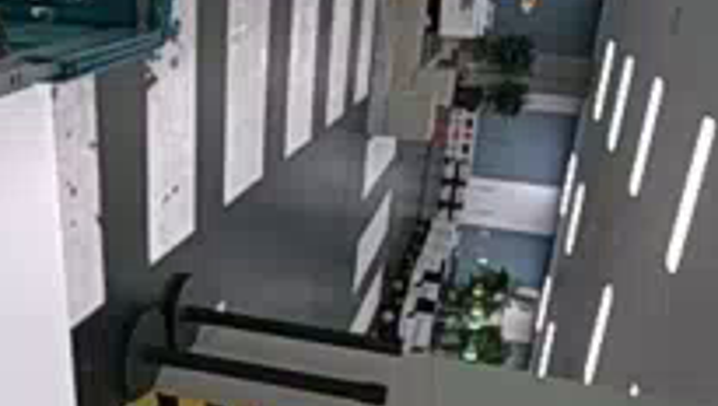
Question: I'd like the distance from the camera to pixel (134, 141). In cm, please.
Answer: About 240.4 cm

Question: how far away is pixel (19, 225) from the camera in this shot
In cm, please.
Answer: About 58.6 cm

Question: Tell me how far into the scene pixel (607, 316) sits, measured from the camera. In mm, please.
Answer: About 8532 mm

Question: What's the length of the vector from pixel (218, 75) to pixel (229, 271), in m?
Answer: About 0.941 m

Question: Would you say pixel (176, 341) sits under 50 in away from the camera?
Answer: Nope

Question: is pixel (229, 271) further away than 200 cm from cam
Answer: Yep

